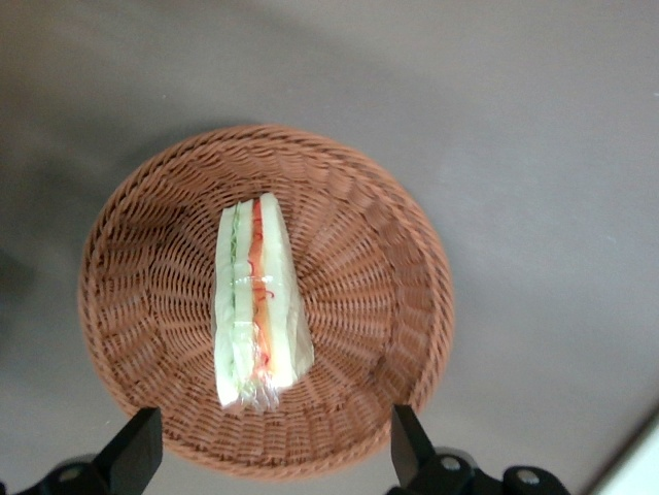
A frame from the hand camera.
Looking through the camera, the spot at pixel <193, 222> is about 33.3 centimetres away.
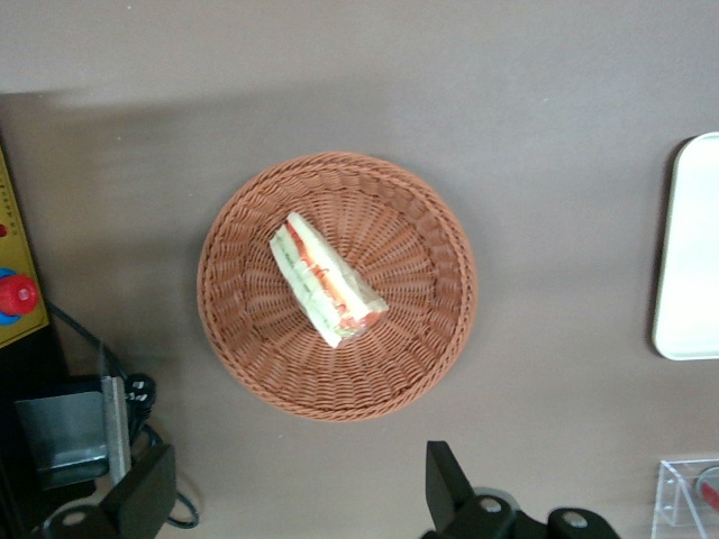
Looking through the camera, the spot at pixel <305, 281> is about 41.6 centimetres away.
